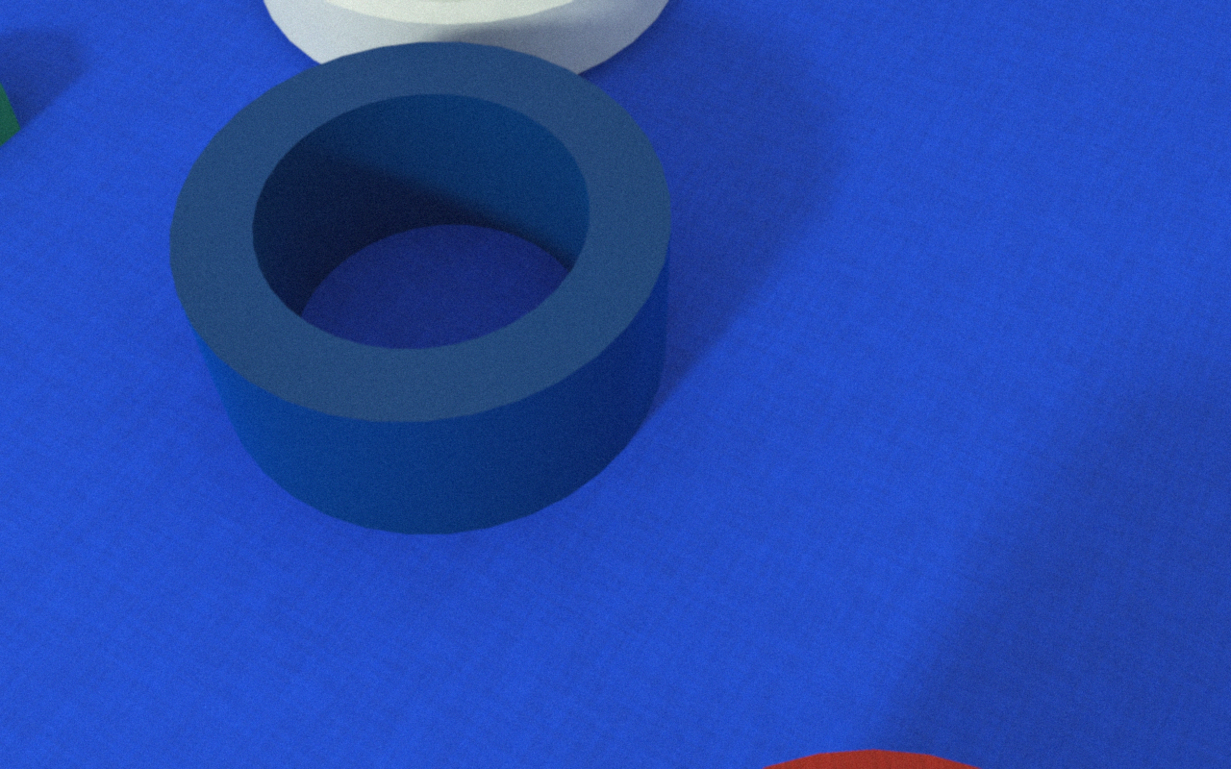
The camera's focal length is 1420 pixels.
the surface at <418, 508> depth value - 12.5 inches.
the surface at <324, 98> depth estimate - 13.4 inches.
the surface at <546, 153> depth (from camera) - 13.5 inches.
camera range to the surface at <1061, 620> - 12.4 inches.
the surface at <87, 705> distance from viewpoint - 12.0 inches.
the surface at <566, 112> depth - 13.3 inches.
